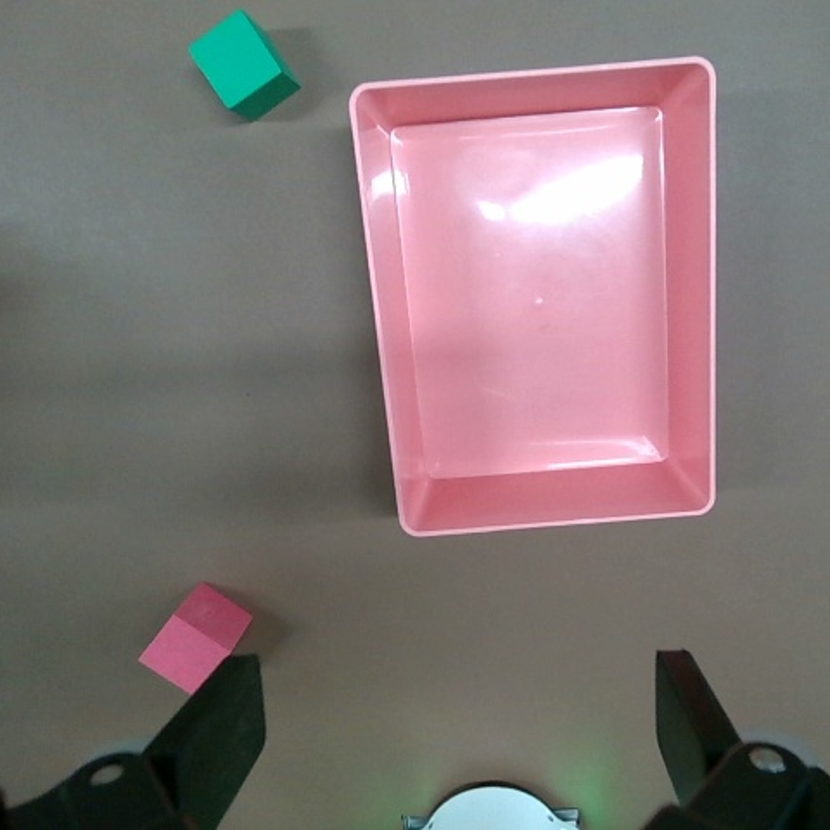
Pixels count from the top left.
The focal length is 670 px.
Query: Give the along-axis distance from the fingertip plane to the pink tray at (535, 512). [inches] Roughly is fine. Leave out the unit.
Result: 14
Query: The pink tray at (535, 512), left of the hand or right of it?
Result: right
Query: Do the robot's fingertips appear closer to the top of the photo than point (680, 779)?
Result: yes
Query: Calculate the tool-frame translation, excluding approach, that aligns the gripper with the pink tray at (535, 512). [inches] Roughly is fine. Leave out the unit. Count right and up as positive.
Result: [2, -2]
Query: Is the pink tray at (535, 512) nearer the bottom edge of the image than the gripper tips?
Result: no
